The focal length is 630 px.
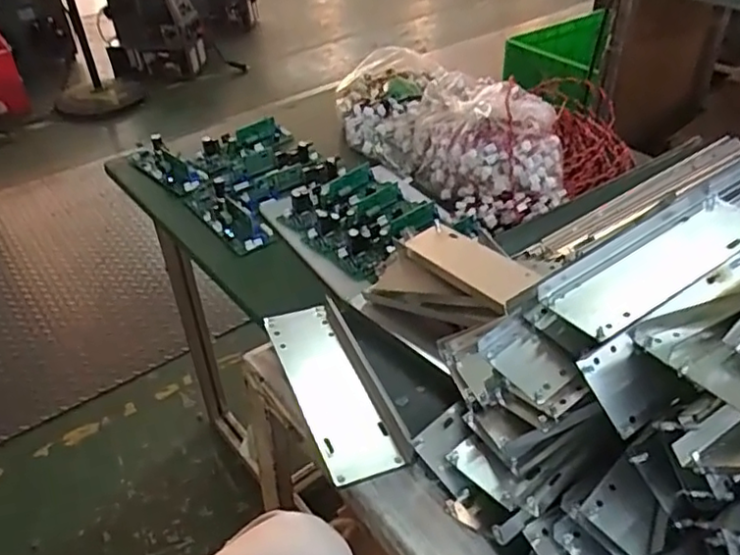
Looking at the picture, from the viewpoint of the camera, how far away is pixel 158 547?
1271 mm

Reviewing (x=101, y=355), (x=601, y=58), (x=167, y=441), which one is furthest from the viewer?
(x=601, y=58)

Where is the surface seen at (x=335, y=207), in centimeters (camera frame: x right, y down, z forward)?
(-4.9, -9.9, 89.2)

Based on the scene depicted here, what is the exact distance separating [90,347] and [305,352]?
53.74 inches

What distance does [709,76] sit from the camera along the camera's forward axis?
8.030 feet

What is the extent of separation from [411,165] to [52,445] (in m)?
1.09

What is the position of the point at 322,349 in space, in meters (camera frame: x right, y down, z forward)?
(-0.044, 0.067, 0.591)

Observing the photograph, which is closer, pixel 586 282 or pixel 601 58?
pixel 586 282

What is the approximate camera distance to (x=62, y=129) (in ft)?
8.51

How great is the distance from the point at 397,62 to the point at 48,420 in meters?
1.16

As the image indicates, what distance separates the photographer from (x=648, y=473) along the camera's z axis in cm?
42.6

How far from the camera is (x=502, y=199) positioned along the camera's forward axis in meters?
0.88

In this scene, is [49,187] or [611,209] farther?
[49,187]

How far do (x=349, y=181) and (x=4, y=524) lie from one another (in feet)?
3.46

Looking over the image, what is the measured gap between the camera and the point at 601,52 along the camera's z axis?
6.476 feet

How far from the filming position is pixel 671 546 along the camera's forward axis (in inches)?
16.04

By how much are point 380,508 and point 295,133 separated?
0.91m

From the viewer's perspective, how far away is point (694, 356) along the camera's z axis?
41.8cm

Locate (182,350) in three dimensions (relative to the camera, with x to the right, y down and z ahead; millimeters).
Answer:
(-507, 197, 1709)

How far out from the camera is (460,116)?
0.94 m

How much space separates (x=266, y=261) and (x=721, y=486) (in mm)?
623

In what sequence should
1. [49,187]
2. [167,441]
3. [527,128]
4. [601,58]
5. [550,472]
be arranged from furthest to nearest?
1. [49,187]
2. [601,58]
3. [167,441]
4. [527,128]
5. [550,472]
